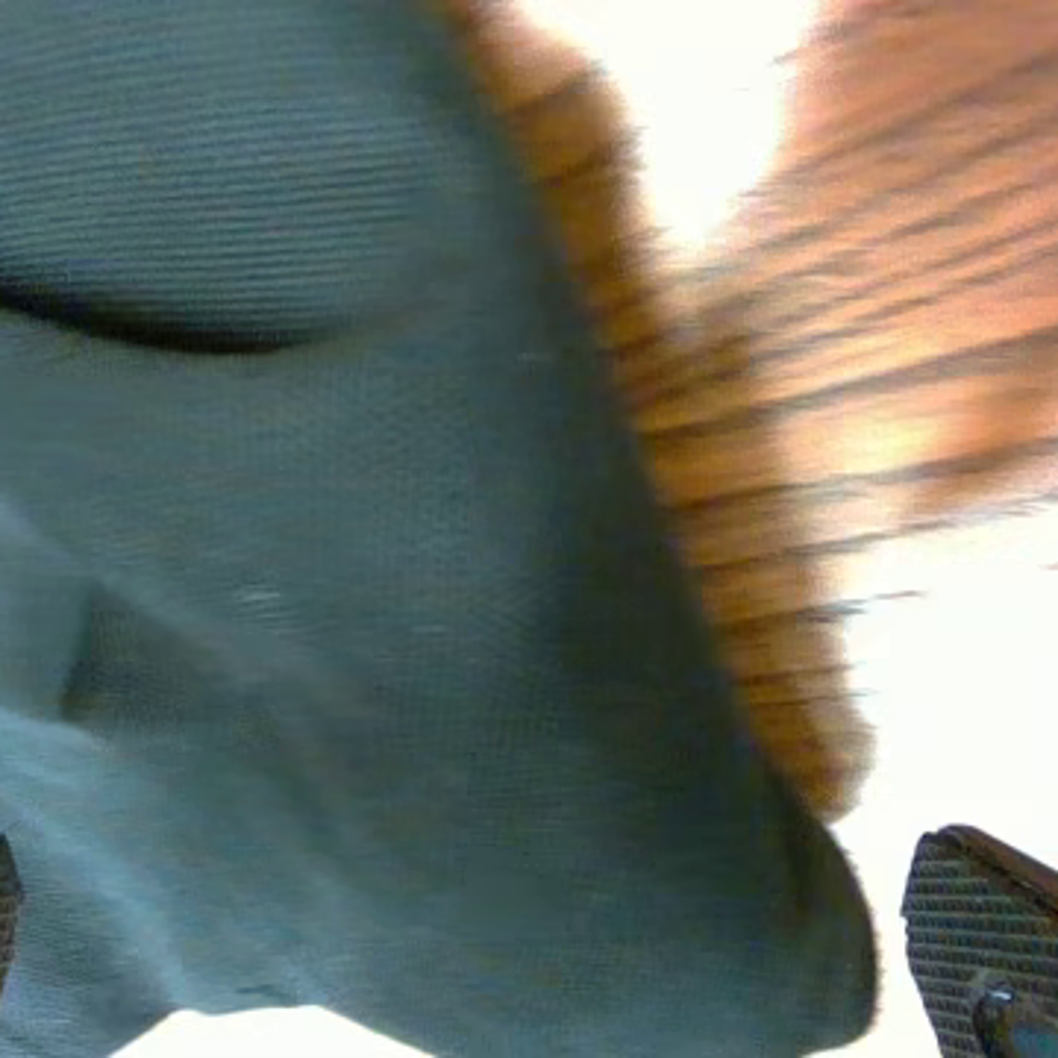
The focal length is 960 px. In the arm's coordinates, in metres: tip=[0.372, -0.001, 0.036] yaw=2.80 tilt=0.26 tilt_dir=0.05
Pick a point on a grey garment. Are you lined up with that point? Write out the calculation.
Grey garment: pixel (227, 615)
Going straight down, the gripper lands at: (510, 707)
Gap right in the image ≈ -0.038 m
Gap up in the image ≈ 0.006 m
Image right, in the arm's axes = (cos(yaw), sin(yaw)) = (cos(2.80), sin(2.80)) = (-0.942, 0.335)
Image up, in the arm's axes = (-sin(yaw), cos(yaw)) = (-0.335, -0.942)
Move = gap right * image right + gap up * image up = -0.038 * (-0.942, 0.335) + 0.006 * (-0.335, -0.942) = (0.034, -0.018) m
New position = tip + move = (0.372, -0.001) + (0.034, -0.018) = (0.406, -0.019) m
Length of the move = sqrt(0.034^2 + (-0.018)^2) = 0.038 m
Lined up (within 0.02 m)? 0.038 >= 0.02, so no
